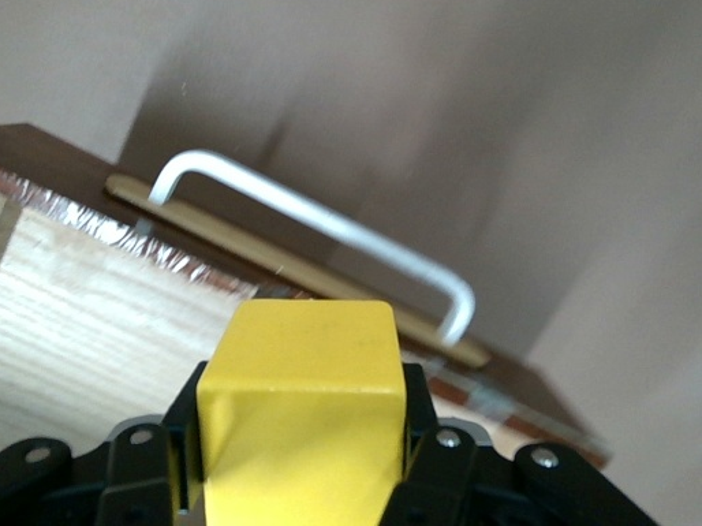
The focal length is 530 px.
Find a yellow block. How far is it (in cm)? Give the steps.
Position in the image: (299, 390)
Opposite edges: (200, 413), (404, 413)
Size in pixels = 404 - 200 = 204 px
Real size ≈ 4.8 cm
Depth = focal length * real size / size in pixels = 530 * 4.8 / 204 = 12.5 cm
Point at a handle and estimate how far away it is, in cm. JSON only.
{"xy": [205, 163], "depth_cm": 24.5}
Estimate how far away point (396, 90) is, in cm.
38.5
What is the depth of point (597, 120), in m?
0.394
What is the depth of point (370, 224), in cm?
41.1
